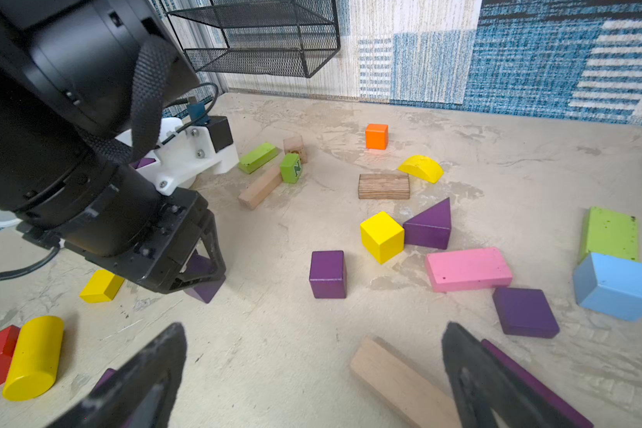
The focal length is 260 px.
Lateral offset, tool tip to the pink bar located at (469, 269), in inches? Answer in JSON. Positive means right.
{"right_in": 5.1}
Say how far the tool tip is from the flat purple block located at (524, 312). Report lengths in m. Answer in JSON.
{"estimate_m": 0.183}
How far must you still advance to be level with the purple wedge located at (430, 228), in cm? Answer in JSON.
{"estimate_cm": 14.3}
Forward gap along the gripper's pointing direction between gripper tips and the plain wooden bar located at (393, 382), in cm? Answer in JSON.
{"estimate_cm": 4.2}
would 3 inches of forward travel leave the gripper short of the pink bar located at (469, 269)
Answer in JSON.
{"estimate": true}
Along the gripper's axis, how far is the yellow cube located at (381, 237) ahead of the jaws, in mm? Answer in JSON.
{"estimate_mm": 138}
